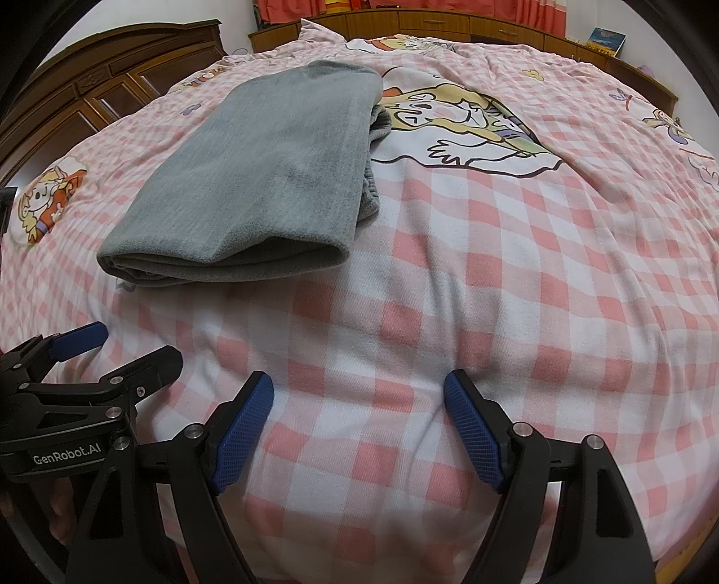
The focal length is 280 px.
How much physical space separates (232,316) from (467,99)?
1.041 feet

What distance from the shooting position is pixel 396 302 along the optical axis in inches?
4.30

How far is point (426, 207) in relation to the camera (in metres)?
0.126

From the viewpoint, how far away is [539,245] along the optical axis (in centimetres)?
11.8

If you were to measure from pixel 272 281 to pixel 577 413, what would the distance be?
147mm

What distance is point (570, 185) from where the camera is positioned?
142 millimetres

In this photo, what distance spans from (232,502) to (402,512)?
0.067 m

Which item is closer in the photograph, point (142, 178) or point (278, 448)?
point (278, 448)

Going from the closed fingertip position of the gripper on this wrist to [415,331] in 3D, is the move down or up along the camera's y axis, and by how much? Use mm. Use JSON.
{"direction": "up", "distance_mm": 25}

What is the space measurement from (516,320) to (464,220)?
54 millimetres

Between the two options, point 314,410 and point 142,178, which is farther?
point 142,178

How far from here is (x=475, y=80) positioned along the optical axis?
0.255 meters

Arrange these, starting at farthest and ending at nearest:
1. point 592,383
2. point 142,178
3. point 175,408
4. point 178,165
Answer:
point 142,178 → point 178,165 → point 175,408 → point 592,383

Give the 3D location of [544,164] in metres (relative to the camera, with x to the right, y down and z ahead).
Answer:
(0.140, -0.104, 0.157)

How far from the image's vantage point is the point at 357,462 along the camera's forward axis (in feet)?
0.281

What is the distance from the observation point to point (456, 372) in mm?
102

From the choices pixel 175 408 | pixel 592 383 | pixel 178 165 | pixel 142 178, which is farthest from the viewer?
pixel 142 178

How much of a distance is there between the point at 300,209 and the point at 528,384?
0.357ft

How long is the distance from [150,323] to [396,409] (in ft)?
0.464

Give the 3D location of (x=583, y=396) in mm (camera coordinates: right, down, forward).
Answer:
(98, 41, 87)

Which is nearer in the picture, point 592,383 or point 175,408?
point 592,383

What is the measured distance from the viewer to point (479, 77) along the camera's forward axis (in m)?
0.280

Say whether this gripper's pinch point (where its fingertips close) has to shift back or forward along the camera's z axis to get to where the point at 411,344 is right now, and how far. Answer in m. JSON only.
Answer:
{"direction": "back", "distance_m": 0.023}

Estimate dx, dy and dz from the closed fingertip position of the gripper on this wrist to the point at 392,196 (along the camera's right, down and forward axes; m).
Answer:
(0.015, -0.089, 0.002)

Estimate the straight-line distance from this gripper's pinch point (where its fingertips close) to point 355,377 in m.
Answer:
0.027

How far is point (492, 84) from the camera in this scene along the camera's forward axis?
0.274 meters

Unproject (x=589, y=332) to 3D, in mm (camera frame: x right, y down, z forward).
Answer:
(105, 14, 95)
